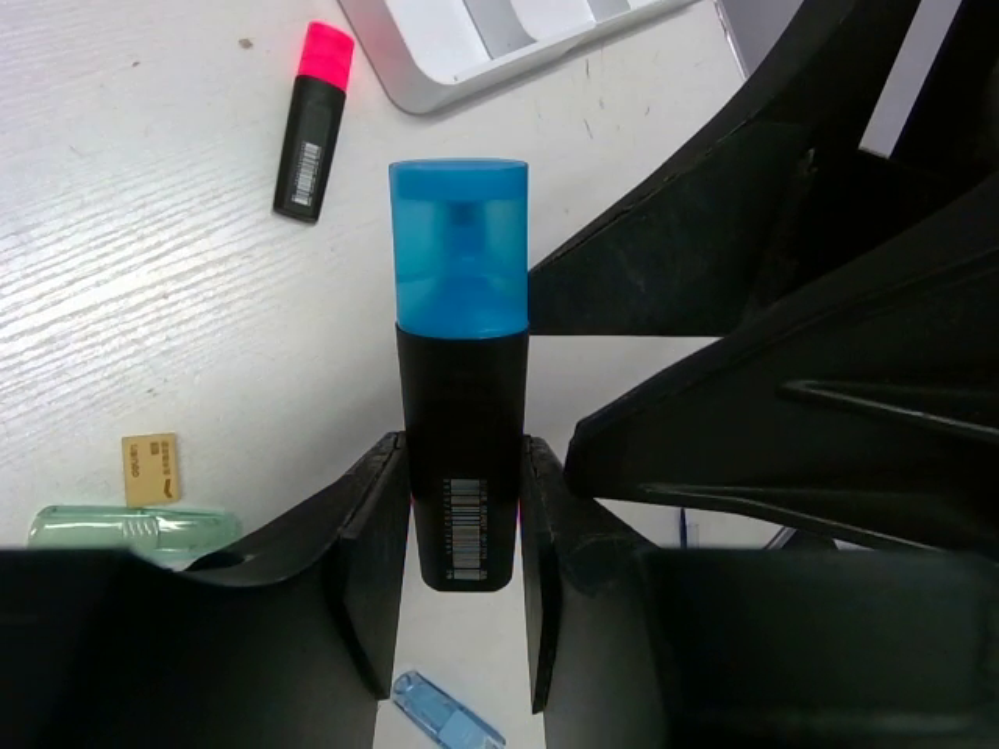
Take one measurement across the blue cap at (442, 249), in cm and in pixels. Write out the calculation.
True size ~ 2.5 cm
Edge pixels: (395, 249), (526, 249)
Apparent size = 526 - 395 = 131 px
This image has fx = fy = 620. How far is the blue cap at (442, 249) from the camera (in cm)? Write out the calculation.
Depth = focal length * true size / apparent size = 620 * 2.5 / 131 = 11.8 cm
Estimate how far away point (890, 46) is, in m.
0.127
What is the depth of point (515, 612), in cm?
39.3
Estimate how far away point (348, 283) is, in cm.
34.3
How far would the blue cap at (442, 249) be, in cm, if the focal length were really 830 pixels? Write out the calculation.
Depth = focal length * true size / apparent size = 830 * 2.5 / 131 = 15.8 cm
